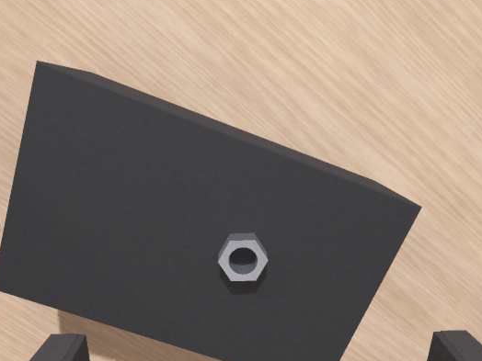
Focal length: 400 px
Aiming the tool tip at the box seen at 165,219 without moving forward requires 3.7 centimetres to the left and 1.2 centimetres up.
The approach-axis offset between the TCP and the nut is 7.0 centimetres.
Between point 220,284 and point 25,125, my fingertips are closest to point 220,284.
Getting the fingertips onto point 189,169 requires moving 2.5 centimetres to the left, 3.4 centimetres up and 7.9 centimetres forward.
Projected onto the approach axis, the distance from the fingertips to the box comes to 7.8 centimetres.
